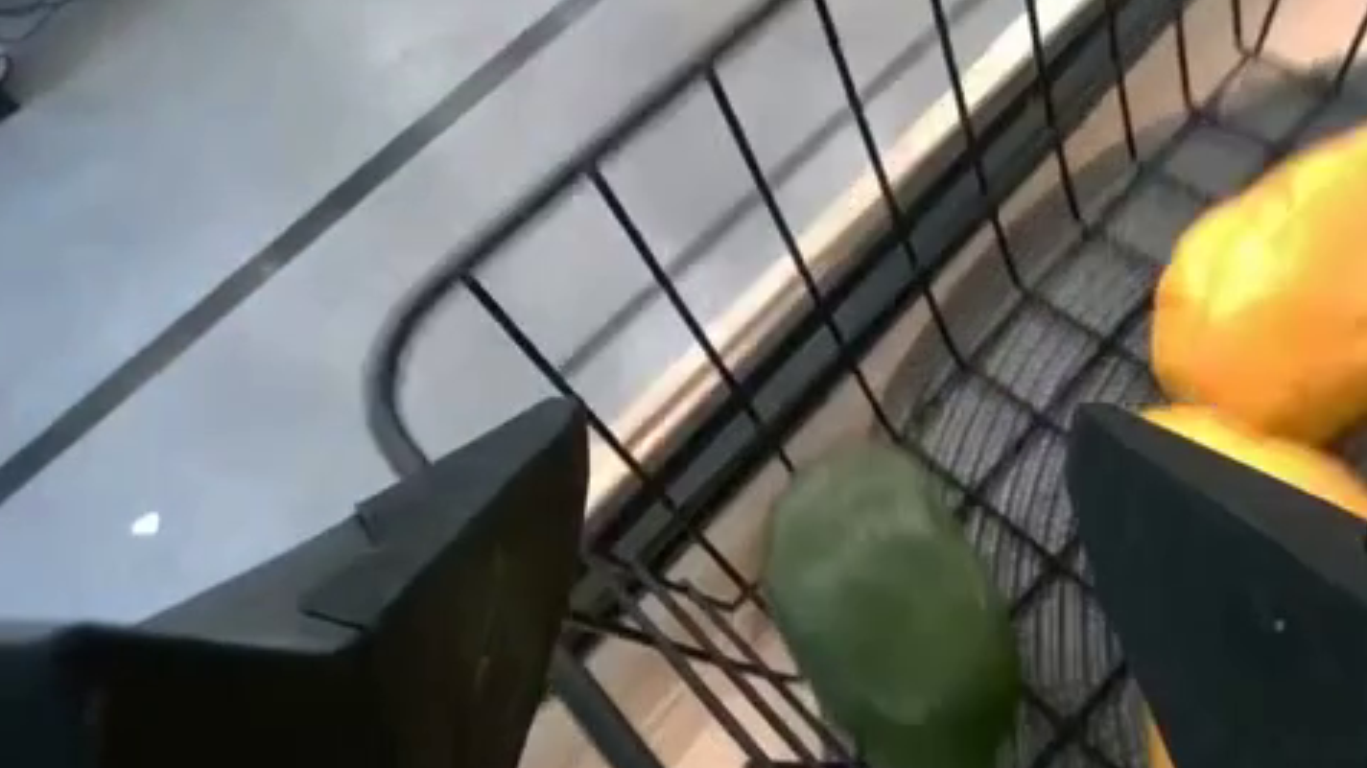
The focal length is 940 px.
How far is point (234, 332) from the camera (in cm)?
154.9
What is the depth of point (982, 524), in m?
0.238
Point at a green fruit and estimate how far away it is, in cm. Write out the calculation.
Pixel: (887, 605)
Edges: (808, 679), (983, 573)
Size in pixels = √((983 − 808)² + (679 − 573)²) = 205 px
Physical size ≈ 4.2 cm
Depth = focal length × physical size / size in pixels = 940 × 4.2 / 205 = 19.3 cm
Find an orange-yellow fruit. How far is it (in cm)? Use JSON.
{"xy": [1348, 274], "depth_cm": 18.7}
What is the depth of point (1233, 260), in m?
0.202
